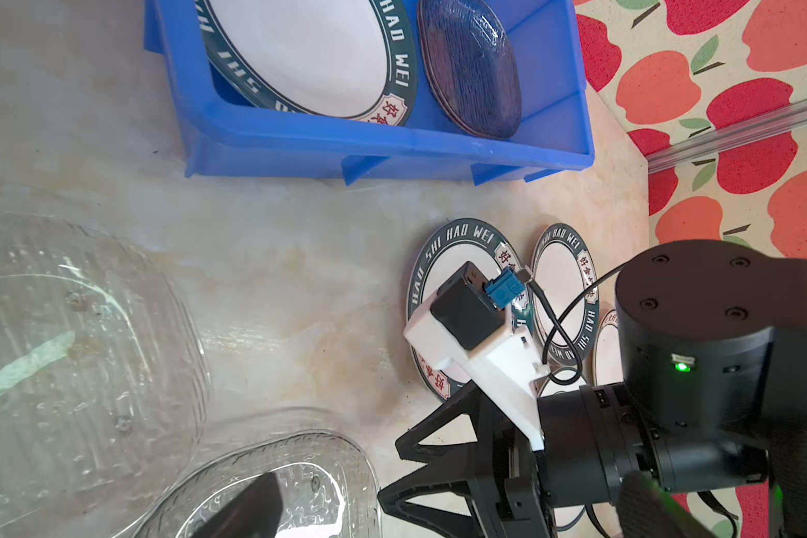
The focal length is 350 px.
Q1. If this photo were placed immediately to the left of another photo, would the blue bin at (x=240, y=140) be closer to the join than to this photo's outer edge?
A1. no

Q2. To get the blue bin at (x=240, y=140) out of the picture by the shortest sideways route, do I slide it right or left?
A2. left

